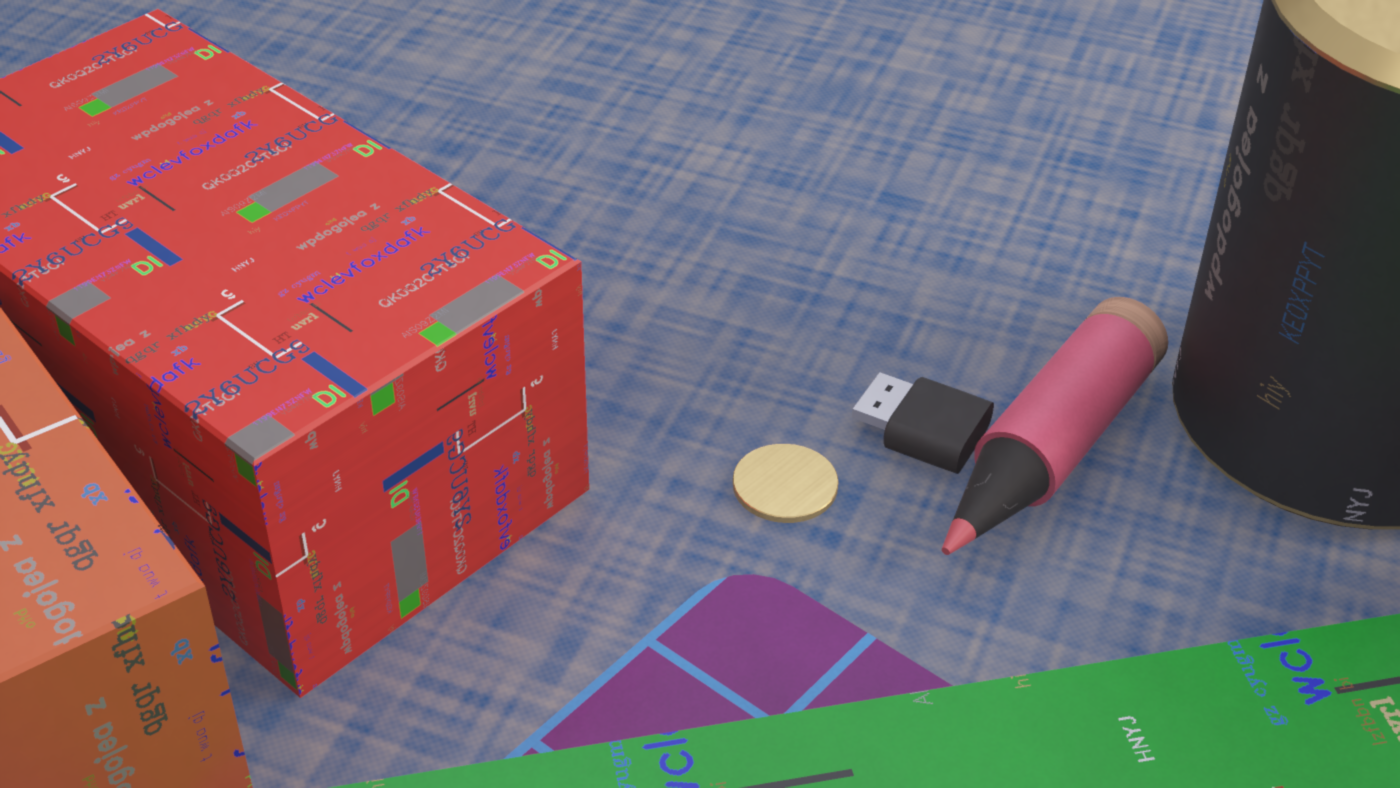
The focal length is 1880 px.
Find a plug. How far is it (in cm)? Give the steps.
Location: (925, 419)
Edges: (861, 396), (978, 439)
Apparent size = sqrt((978 - 861)^2 + (439 - 396)^2) = 125 px
True size ≈ 2.8 cm
Depth = focal length * true size / apparent size = 1880 * 2.8 / 125 = 42.1 cm
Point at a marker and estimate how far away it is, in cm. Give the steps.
Location: (1059, 416)
Edges: (1013, 402), (1080, 459)
Apparent size = sqrt((1080 - 1013)^2 + (459 - 402)^2) = 88 px
True size ≈ 1.8 cm
Depth = focal length * true size / apparent size = 1880 * 1.8 / 88 = 38.5 cm
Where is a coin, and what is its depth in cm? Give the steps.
Location: (785, 483)
Edges: (733, 483), (837, 483)
Apparent size = 837 - 733 = 104 px
True size ≈ 2.2 cm
Depth = focal length * true size / apparent size = 1880 * 2.2 / 104 = 39.8 cm
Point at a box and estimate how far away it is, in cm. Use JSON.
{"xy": [286, 337], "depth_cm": 34.0}
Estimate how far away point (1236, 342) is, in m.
0.38
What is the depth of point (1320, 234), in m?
0.35
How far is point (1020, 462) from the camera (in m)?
0.39
